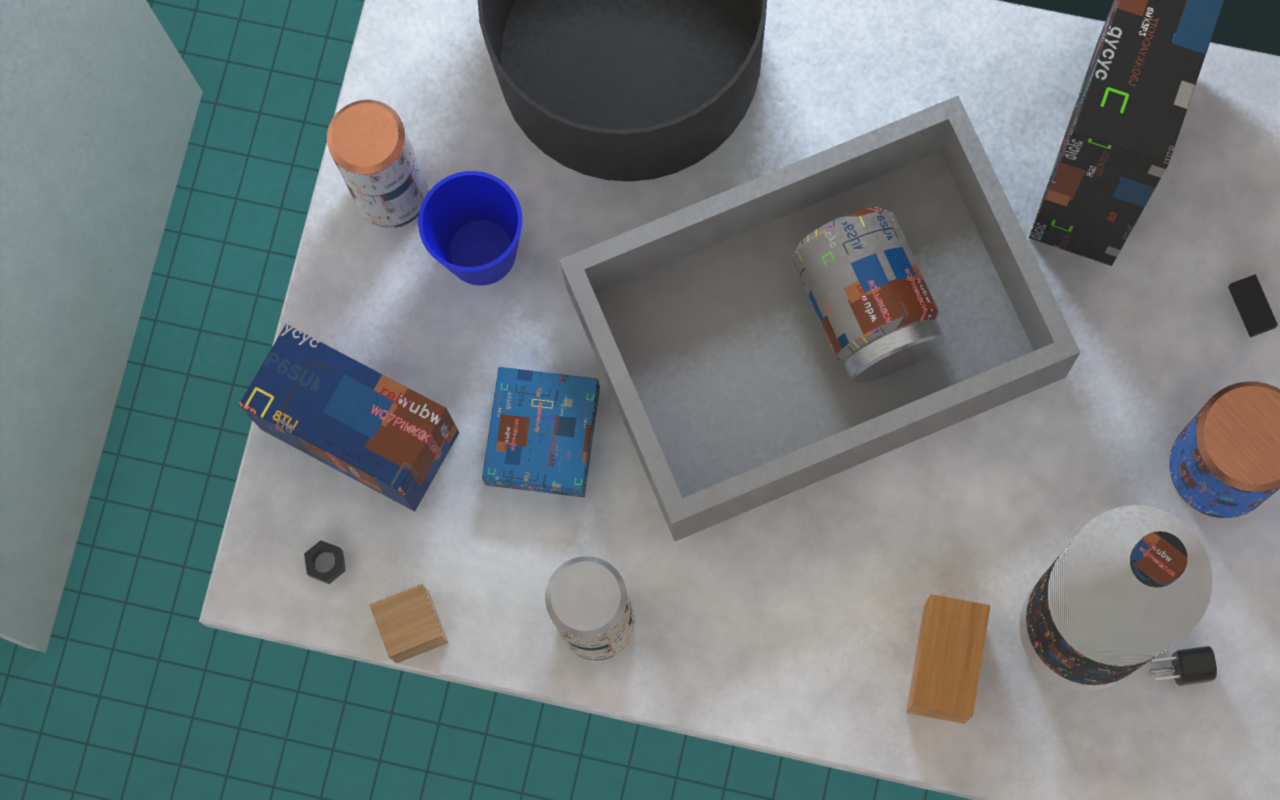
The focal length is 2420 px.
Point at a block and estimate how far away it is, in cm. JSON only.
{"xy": [408, 623], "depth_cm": 165.1}
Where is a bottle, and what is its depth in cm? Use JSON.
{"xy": [1116, 598], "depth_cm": 140.9}
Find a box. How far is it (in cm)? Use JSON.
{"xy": [350, 417], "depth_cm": 163.9}
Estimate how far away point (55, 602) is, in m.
2.361
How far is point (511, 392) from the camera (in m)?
1.695
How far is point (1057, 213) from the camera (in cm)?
166.1
